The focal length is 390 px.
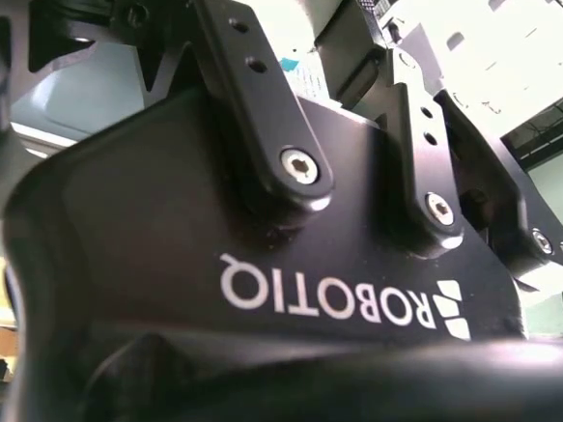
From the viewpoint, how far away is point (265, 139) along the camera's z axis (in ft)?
0.24

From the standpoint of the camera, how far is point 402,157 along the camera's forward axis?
96 millimetres

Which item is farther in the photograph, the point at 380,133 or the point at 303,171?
the point at 380,133

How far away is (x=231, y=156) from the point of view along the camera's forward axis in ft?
0.25

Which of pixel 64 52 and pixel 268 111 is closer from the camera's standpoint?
pixel 268 111

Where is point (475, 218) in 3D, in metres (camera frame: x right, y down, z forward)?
(0.064, 0.003, 0.125)

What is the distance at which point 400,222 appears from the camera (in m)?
0.09

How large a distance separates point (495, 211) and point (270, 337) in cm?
9.4

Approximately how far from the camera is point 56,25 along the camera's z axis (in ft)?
0.36

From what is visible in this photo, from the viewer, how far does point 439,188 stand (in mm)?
93

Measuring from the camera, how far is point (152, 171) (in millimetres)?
69

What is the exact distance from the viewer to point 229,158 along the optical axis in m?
0.08

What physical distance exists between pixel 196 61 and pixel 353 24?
84 millimetres

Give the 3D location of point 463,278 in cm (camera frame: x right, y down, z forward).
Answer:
(4.4, 1.6, 9.1)

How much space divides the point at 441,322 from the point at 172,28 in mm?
99

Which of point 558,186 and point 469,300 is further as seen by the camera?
point 558,186

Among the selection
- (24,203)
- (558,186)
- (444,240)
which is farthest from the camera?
(558,186)

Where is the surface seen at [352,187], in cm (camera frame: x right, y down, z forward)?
(1.7, -0.5, 9.0)

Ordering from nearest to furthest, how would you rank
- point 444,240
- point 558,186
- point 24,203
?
point 24,203, point 444,240, point 558,186

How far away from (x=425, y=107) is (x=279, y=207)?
69mm

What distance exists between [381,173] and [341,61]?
76 millimetres

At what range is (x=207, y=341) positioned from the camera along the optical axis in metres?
0.06

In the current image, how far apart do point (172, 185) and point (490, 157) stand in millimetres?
106
